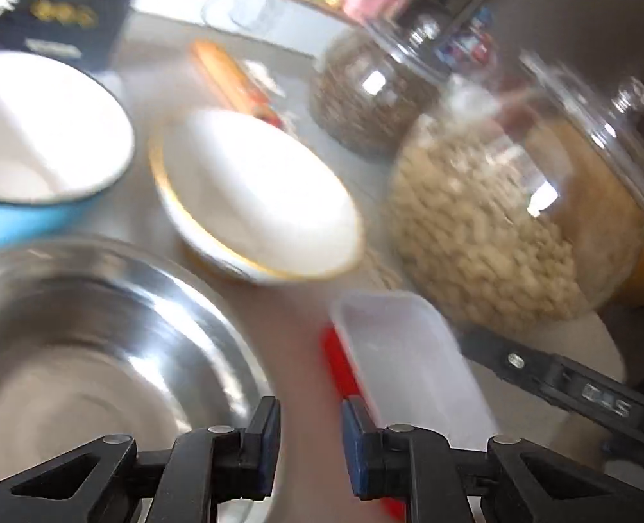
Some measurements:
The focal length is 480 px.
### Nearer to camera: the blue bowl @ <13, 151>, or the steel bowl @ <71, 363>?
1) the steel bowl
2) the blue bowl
1)

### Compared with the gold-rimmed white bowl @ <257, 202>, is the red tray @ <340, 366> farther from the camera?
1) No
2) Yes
1)

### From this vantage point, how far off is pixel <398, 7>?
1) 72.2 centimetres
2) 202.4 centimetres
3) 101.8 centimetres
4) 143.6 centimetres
2)

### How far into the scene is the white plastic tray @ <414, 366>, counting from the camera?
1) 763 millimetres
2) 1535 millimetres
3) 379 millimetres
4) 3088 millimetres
3)

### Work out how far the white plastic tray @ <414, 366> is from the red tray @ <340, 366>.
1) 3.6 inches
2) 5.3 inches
1)

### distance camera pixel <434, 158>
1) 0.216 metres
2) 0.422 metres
2)

